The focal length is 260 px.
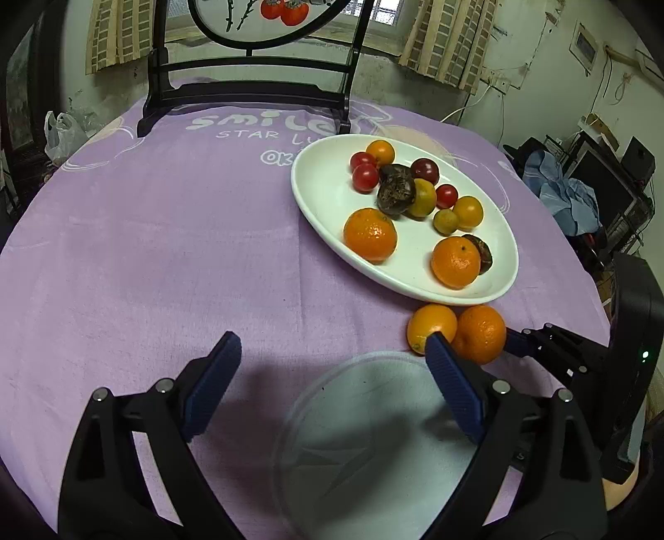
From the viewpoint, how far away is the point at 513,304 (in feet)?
0.722

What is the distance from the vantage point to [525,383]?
6.42 inches

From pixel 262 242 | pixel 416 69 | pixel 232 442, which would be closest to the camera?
pixel 232 442

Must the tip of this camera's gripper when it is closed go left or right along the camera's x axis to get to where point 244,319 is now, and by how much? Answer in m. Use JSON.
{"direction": "left", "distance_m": 0.058}

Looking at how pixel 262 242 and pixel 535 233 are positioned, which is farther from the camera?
pixel 535 233

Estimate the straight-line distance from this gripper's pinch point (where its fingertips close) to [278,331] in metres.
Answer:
0.047

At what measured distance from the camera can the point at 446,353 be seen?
0.305 feet

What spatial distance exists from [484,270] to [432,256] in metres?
0.067

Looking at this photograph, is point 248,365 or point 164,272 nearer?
point 248,365

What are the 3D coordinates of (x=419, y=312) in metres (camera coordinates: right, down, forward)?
(0.062, 0.034, 0.170)

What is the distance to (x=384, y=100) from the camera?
0.918 metres

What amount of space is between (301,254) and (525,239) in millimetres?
322

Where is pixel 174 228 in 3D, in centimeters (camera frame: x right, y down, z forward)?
(-13.7, -3.1, 19.1)

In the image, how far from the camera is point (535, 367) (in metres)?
0.175

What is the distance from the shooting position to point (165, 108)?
0.337m

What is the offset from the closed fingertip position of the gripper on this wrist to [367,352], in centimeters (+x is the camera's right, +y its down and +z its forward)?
(2.4, 2.5, 3.4)

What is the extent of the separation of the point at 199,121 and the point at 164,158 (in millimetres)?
121

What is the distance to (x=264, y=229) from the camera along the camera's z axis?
0.691ft

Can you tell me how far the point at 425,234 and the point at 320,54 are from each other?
3.051ft

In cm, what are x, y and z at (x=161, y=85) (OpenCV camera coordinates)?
(-30.4, -31.8, 29.3)

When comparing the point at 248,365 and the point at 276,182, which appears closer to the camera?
the point at 248,365

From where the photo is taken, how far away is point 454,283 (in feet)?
0.638

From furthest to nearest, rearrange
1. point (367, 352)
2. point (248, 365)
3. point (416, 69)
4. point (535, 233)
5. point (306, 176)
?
1. point (416, 69)
2. point (535, 233)
3. point (306, 176)
4. point (367, 352)
5. point (248, 365)

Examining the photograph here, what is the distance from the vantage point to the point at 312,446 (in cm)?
12.0

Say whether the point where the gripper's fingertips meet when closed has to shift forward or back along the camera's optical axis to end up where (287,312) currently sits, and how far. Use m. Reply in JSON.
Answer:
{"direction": "forward", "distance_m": 0.040}

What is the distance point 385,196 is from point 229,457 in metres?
0.244

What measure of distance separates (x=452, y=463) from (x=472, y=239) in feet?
0.654
